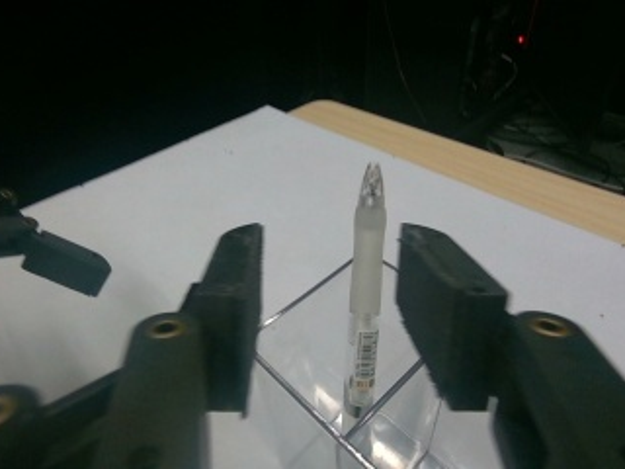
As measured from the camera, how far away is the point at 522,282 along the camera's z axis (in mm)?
283

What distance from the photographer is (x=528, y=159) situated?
1.531 metres

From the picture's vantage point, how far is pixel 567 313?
0.262 meters

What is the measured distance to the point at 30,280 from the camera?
1.021 ft

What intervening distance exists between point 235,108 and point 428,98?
0.977 meters

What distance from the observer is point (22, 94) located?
0.467 m

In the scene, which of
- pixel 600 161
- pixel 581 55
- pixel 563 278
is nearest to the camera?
pixel 563 278

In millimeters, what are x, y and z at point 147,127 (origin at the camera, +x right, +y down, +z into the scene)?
(-237, -152, 594)

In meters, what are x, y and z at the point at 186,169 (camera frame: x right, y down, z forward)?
(-0.129, -0.067, 0.426)

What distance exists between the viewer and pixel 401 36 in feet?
4.594

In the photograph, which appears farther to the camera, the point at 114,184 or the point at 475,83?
the point at 475,83

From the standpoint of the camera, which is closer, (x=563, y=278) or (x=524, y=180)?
(x=563, y=278)

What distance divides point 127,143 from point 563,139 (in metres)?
1.592

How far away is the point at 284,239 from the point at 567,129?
144.7 centimetres

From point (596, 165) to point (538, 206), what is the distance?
1354mm

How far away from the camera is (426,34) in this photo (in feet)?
4.476

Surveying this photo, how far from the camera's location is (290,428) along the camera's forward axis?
0.214 m

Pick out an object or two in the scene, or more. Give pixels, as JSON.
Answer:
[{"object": "pen", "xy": [366, 284]}, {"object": "clear holder", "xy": [309, 360]}]
